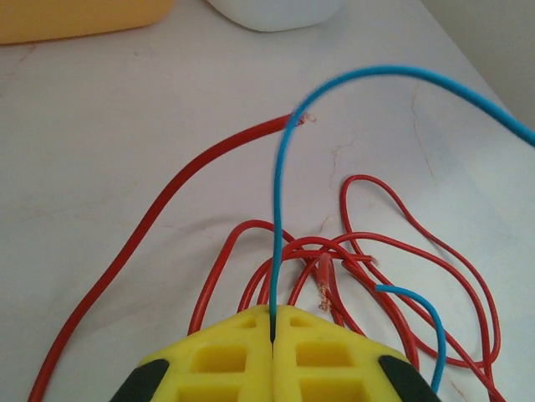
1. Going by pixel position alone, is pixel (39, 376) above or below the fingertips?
Below.
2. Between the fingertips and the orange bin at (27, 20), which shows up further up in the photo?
The orange bin at (27, 20).
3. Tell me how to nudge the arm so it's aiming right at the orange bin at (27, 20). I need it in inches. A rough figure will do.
Left by 4 inches, up by 3 inches.
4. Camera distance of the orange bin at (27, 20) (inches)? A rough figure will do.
5 inches.
